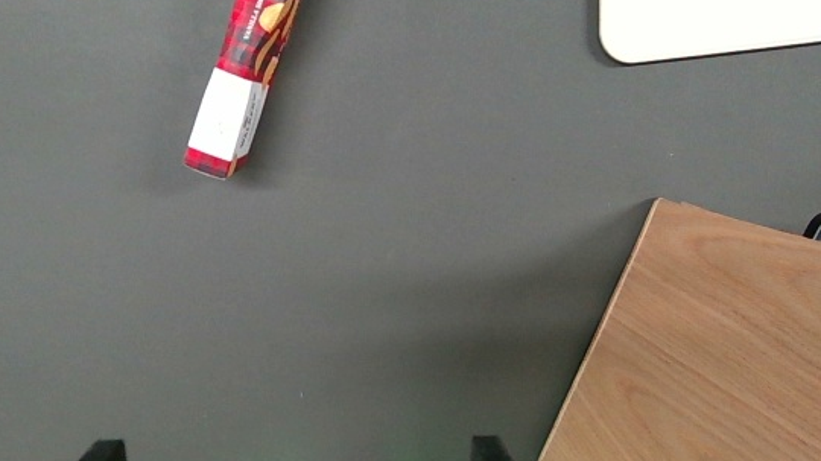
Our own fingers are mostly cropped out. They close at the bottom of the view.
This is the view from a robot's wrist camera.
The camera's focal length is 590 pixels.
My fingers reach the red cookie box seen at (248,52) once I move 6.4 centimetres to the left, 16.5 centimetres up and 37.8 centimetres forward.
